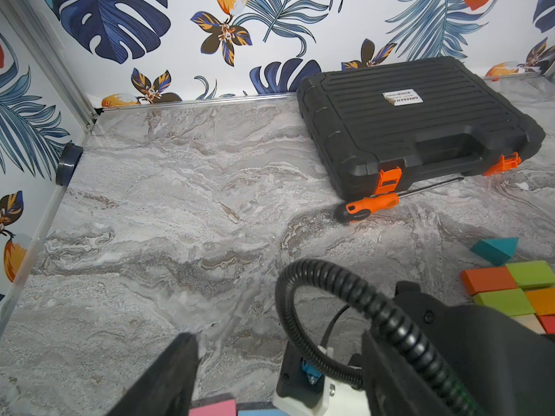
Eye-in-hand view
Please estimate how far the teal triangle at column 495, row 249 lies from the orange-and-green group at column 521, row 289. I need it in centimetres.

5.3

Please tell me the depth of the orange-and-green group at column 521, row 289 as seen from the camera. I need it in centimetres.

34.6

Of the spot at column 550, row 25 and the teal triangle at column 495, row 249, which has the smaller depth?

teal triangle at column 495, row 249

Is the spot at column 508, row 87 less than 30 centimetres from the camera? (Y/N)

N

